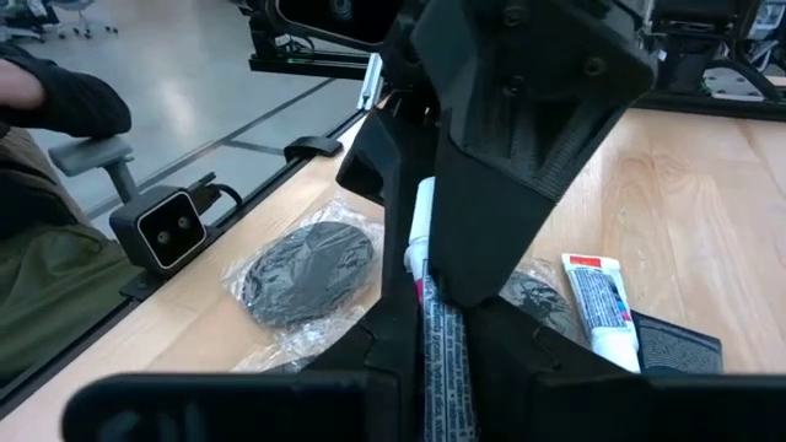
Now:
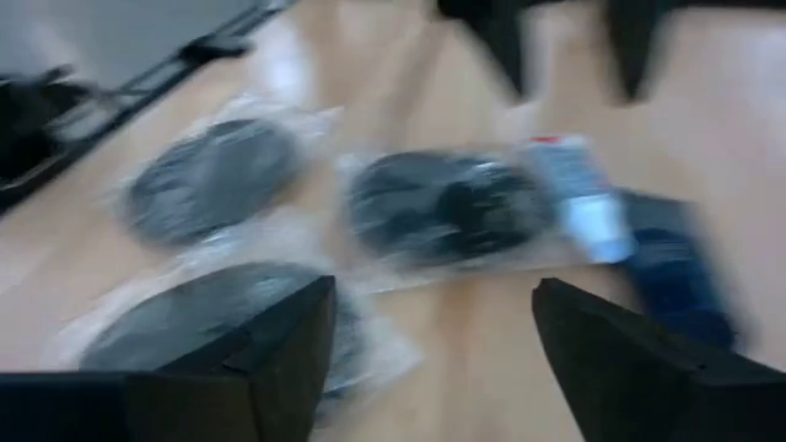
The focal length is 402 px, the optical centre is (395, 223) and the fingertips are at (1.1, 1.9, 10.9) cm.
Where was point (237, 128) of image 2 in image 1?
[328, 232]
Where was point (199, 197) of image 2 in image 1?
[297, 290]
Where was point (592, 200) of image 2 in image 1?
[613, 331]
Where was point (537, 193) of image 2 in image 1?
[570, 314]
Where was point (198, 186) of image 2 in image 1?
[296, 280]
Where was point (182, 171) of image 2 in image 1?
[285, 265]
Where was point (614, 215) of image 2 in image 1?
[629, 348]
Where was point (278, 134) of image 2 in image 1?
[359, 241]
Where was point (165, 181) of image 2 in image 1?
[272, 273]
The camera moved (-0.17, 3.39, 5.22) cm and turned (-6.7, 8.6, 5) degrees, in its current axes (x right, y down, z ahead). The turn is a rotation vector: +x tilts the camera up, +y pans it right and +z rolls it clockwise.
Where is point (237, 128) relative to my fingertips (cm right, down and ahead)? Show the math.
In image 1: (328, 232)
Lens distortion: small
Without the rotation = (328, 232) rotated by (6.7, -8.6, -5) degrees = (263, 193)
Parallax in y = 193 - 128 = 65 px
Pixels from centre = 193 - 223 = -30 px
Depth = (focal length · move down - pixels from centre · move ahead) / parallax = (402 · 3.39 - (-30) · 5.22) / 65 = (1362.78 - (-156.6)) / 65 = 1519.38 / 65 = 23.4 cm
Right of the camera = (x - centre x) · depth / focal length = (237 - 395) · 23.4 / 402 = -9.2 cm
Down from the camera = (y - centre y) · depth / focal length = (128 - 223) · 23.4 / 402 = -5.5 cm
Offset = (right, down, depth) - fingertips = (-9.2, -5.5, 23.4) - (1.1, 1.9, 10.9) = (-10.3, -7.4, 12.5) cm
If I closed now, would that point be between the fingertips? no
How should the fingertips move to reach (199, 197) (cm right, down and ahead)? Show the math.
In image 1: (297, 290)
Lens distortion: small
Without the rotation = (297, 290) rotated by (6.7, -8.6, -5) degrees = (237, 256)
Parallax in y = 256 - 197 = 59 px
Pixels from centre = 256 - 223 = 33 px
Depth = (focal length · move down - pixels from centre · move ahead) / parallax = (402 · 3.39 - 33 · 5.22) / 59 = (1362.78 - 172.26) / 59 = 1190.52 / 59 = 20.2 cm
Right of the camera = (x - centre x) · depth / focal length = (199 - 395) · 20.2 / 402 = -9.8 cm
Down from the camera = (y - centre y) · depth / focal length = (197 - 223) · 20.2 / 402 = -1.3 cm
Offset = (right, down, depth) - fingertips = (-9.8, -1.3, 20.2) - (1.1, 1.9, 10.9) = (-10.9, -3.2, 9.3) cm
If I closed now, would that point be between the fingertips? no
